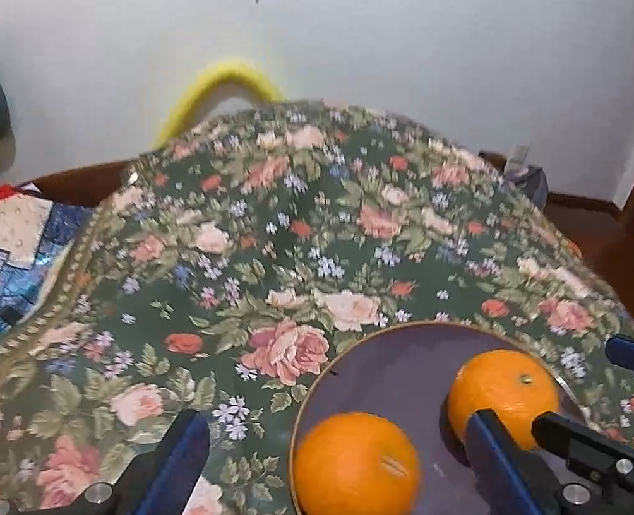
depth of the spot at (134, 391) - 21cm
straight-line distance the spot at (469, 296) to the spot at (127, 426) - 28cm
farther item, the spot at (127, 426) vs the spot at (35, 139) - the spot at (35, 139)
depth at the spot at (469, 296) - 32cm
